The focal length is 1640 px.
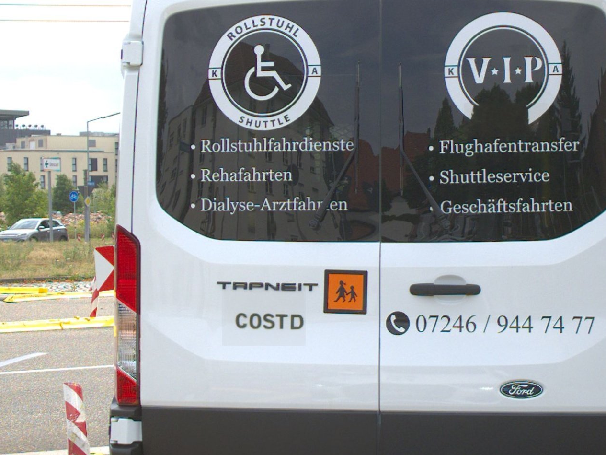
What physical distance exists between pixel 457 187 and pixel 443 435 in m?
0.80

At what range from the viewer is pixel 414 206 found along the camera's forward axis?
5.39 m

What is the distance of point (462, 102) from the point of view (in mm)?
5417

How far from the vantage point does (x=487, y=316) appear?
5394mm

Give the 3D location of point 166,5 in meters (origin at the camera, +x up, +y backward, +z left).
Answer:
(0.75, -5.60, 0.47)

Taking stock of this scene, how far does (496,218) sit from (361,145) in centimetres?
51

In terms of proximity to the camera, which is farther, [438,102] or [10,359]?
[10,359]

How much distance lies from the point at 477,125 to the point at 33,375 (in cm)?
929

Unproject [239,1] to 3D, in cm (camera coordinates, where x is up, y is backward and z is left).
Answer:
(76, -557, 21)

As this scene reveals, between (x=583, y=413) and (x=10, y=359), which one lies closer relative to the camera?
(x=583, y=413)

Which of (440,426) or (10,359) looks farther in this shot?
(10,359)

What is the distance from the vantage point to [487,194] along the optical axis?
5.36m

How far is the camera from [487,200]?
5394 millimetres

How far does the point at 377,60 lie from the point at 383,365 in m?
1.00

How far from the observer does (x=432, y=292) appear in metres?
5.37

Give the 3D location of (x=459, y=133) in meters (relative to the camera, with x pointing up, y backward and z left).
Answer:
(0.31, -5.51, -0.52)

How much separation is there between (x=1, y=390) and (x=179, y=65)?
8011mm

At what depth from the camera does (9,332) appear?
17794 mm

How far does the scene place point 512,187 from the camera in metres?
5.34

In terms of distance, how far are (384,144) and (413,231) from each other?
1.02 ft

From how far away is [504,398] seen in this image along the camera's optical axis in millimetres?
5342
